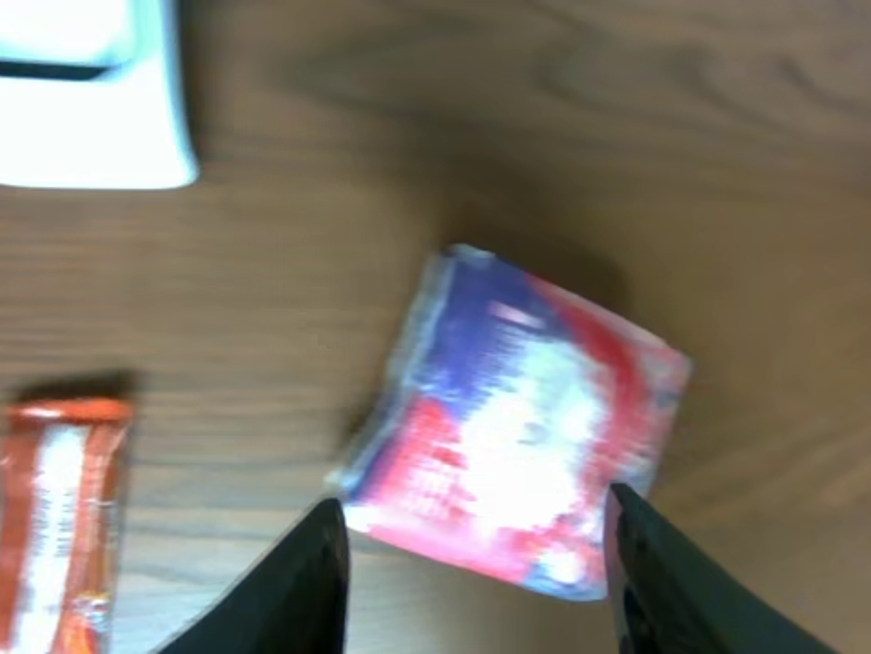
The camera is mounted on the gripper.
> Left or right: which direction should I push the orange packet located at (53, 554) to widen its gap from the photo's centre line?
Left.
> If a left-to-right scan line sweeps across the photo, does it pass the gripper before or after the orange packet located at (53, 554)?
After.
